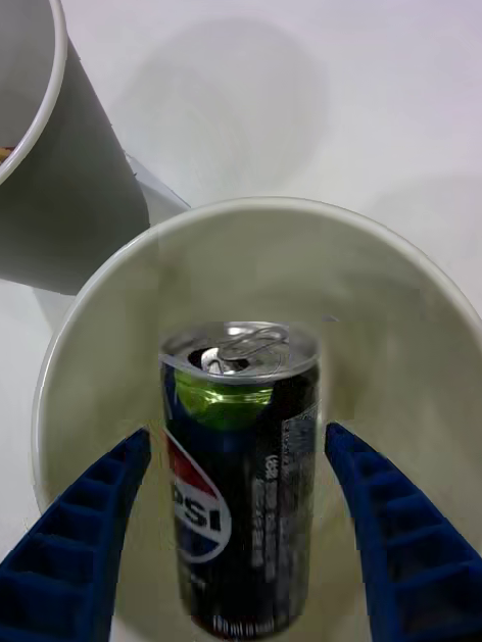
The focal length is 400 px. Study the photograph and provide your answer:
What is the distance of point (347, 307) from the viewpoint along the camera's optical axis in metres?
0.268

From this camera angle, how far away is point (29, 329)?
0.423 meters

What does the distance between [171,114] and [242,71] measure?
3.80 inches

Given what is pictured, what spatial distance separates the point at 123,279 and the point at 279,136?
1.044 feet

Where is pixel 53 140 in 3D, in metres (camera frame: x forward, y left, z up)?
(0.230, 0.109, 0.105)

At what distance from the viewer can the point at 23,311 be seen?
16.81 inches

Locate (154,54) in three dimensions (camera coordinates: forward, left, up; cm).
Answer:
(47.4, 10.3, 31.8)

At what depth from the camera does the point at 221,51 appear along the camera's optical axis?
0.468 meters

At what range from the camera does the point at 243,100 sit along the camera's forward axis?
0.453 m

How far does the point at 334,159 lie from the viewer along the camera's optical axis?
0.432m

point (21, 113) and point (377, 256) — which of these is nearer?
point (377, 256)

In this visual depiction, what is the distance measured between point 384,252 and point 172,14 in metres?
0.473

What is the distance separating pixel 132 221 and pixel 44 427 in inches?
9.55

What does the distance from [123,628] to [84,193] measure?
26.0 centimetres

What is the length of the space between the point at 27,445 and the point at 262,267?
1.055ft

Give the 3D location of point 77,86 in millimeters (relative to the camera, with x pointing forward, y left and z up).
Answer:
(243, 101, 144)

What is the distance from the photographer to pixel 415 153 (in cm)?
42.5

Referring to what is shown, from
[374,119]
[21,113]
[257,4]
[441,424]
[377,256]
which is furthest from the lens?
[257,4]

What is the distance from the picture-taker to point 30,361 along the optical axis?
0.417 metres

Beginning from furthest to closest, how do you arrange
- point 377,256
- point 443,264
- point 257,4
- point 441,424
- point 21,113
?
point 257,4
point 443,264
point 21,113
point 441,424
point 377,256

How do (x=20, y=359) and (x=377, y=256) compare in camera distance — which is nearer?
(x=377, y=256)

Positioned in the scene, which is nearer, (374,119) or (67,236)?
(67,236)

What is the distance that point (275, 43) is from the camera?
0.464 metres
